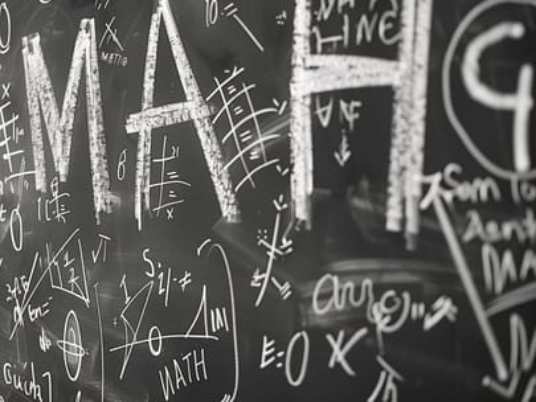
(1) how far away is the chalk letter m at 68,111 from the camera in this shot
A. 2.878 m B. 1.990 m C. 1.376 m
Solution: C.
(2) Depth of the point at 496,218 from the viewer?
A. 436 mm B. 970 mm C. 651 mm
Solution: B.
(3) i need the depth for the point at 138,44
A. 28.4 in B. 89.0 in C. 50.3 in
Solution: C.
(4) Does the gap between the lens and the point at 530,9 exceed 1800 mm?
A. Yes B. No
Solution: B.
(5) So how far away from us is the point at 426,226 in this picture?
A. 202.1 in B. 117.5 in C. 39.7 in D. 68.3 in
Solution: C.
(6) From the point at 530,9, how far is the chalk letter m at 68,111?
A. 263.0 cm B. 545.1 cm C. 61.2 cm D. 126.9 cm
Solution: C.
